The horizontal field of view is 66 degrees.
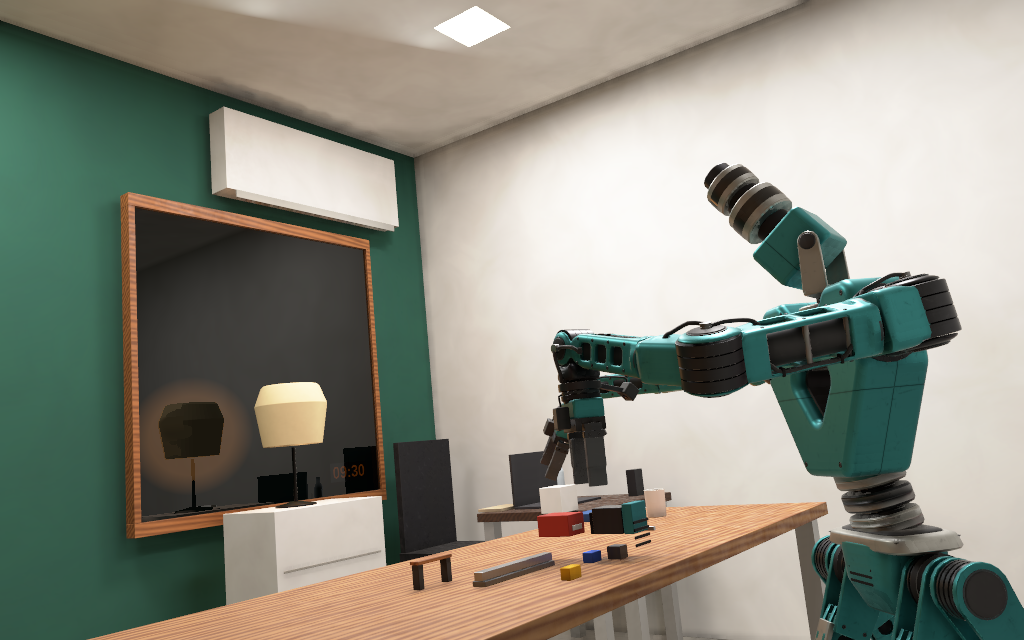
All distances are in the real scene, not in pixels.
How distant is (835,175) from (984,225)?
0.663m

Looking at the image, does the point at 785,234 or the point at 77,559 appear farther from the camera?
the point at 77,559

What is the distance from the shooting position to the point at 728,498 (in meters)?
3.891

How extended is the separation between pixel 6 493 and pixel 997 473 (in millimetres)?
3940

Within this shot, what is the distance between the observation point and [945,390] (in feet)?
11.021

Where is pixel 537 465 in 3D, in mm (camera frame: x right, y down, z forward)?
(129, 736, 4010)

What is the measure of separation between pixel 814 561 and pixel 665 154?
3.099m

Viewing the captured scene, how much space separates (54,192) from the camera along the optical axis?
11.209ft

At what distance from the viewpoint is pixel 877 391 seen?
1168mm

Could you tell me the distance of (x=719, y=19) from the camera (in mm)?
3921

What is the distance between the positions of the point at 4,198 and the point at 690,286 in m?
3.133

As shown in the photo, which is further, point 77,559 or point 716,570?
point 716,570

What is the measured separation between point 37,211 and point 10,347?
59.3cm

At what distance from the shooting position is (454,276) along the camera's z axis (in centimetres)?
506.6

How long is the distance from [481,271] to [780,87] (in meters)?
2.018

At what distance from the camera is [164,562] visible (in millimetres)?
3527

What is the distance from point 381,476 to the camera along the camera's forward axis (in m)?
4.493

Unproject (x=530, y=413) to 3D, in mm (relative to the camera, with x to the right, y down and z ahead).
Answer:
(108, 547, 4637)

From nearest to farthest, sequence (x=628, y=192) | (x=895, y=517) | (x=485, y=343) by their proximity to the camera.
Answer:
(x=895, y=517) → (x=628, y=192) → (x=485, y=343)

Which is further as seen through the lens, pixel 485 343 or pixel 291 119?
pixel 485 343

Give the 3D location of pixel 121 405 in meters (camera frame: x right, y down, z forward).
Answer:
(-1.720, 0.377, 3.492)

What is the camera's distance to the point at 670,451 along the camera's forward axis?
409.2 cm

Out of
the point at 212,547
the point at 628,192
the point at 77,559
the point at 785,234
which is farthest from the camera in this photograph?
the point at 628,192
